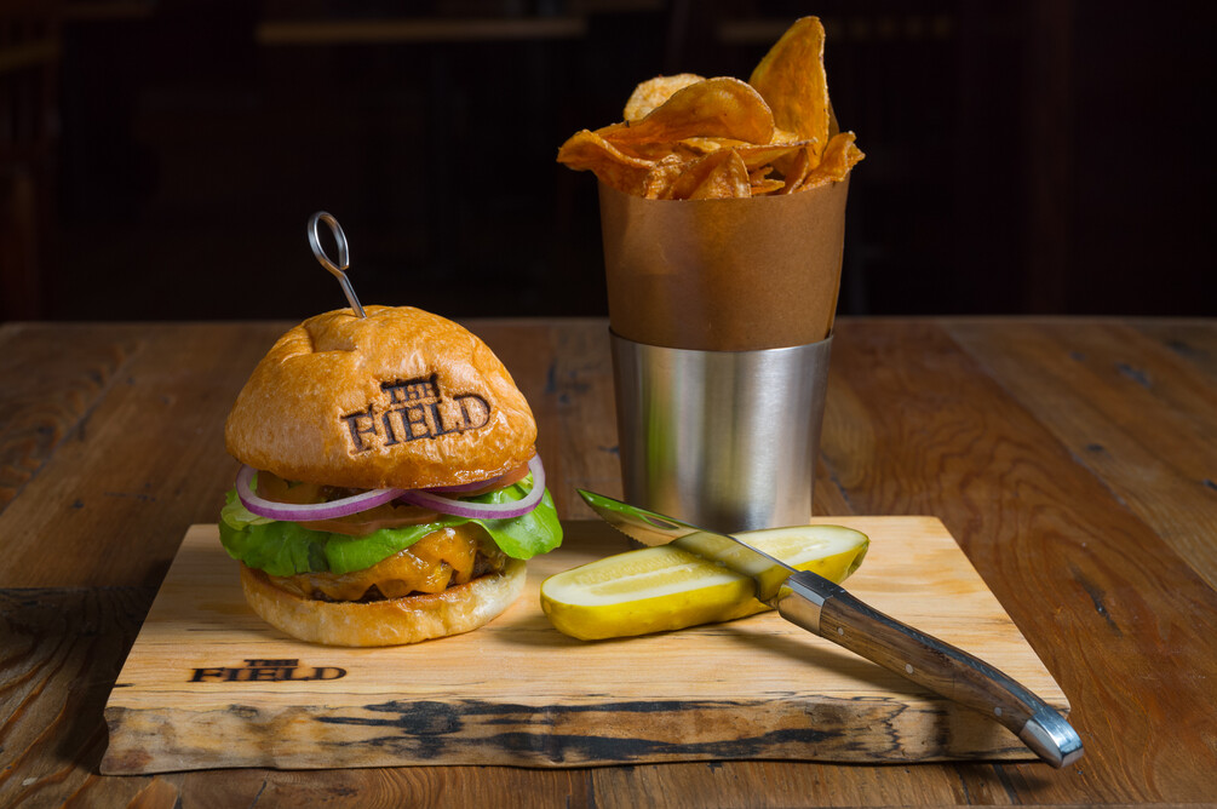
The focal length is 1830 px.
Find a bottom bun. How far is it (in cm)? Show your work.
Position in the image: (385, 612)
Opposite edges: (256, 612), (518, 595)
Span in pixels = sqrt((518 - 256)^2 + (612 - 595)^2) = 263 px
Real span: about 9.6 cm
Depth = focal length * real span / span in pixels = 1830 * 9.6 / 263 = 66.8 cm
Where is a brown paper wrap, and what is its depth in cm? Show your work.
Position in the image: (724, 268)
Opposite edges: (607, 273), (838, 265)
Span in pixels = sqrt((838 - 607)^2 + (273 - 265)^2) = 231 px
Real span: about 8.9 cm
Depth = focal length * real span / span in pixels = 1830 * 8.9 / 231 = 70.5 cm
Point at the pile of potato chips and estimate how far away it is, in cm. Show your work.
Position in the image: (725, 131)
Opposite edges: (560, 161), (830, 107)
Span in pixels = sqrt((830 - 560)^2 + (161 - 107)^2) = 275 px
Real span: about 10.5 cm
Depth = focal length * real span / span in pixels = 1830 * 10.5 / 275 = 69.9 cm
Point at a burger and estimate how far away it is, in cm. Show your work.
Position in the image: (383, 482)
Opposite edges: (371, 307), (395, 642)
Span in pixels = sqrt((395 - 371)^2 + (642 - 307)^2) = 336 px
Real span: about 12.4 cm
Depth = focal length * real span / span in pixels = 1830 * 12.4 / 336 = 67.5 cm
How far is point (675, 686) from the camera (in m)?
0.639
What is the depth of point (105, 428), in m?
0.935
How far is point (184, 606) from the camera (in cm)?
70.1
